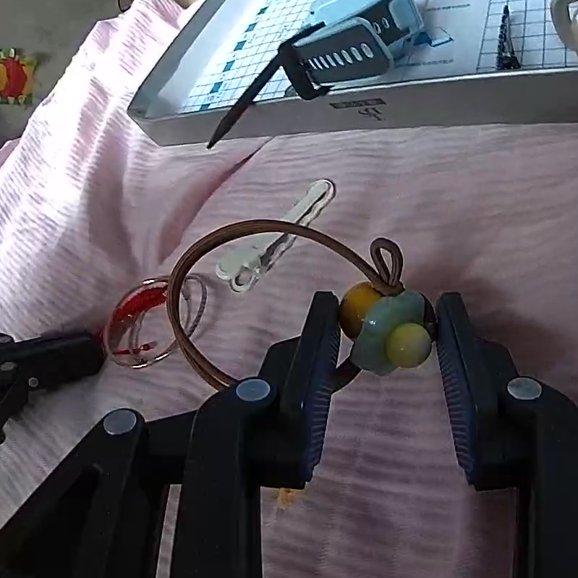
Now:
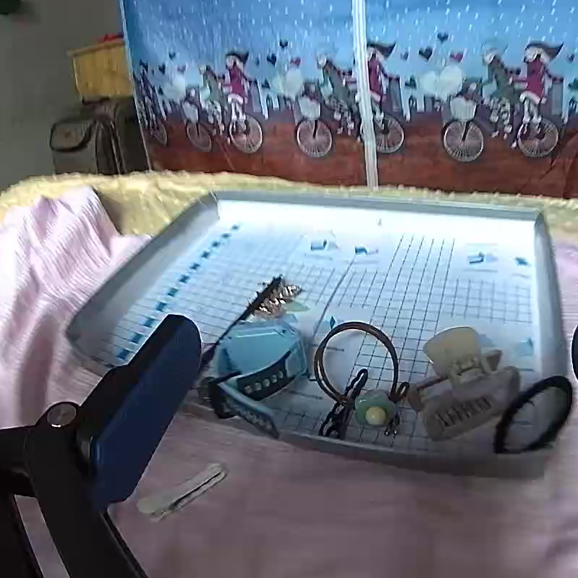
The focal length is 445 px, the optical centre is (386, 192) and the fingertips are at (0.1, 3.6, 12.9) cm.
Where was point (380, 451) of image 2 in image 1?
[545, 75]
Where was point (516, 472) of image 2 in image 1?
out of view
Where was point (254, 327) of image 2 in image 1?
out of view
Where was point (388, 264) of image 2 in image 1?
out of view
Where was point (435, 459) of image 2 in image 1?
out of view
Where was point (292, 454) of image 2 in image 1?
[422, 140]
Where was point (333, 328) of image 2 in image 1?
out of view
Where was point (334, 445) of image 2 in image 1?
[480, 87]
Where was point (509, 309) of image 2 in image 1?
out of view
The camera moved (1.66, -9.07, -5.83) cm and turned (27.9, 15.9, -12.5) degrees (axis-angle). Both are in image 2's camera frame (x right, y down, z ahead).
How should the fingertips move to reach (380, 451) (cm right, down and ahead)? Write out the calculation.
Same point in image 1: (545, 75)
Lens distortion: too large to triangulate
Depth by eye: about 20.0 cm
Right of the camera: about -0.3 cm
Down from the camera: about 13.2 cm
Offset = (right, down, depth) - fingertips = (-0.3, 13.2, 20.0) - (0.1, 3.6, 12.9) = (-0.4, 9.6, 7.1) cm
Between the fingers? no
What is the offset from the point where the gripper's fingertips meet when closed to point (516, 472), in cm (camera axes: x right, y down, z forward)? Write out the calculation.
Same point in image 1: out of view, so can't triangulate
Depth by eye: about 19.0 cm
Right of the camera: about 6.7 cm
Down from the camera: about 14.4 cm
Offset = (right, down, depth) - fingertips = (6.7, 14.4, 19.0) - (0.1, 3.6, 12.9) = (6.6, 10.8, 6.1) cm
Between the fingers? no
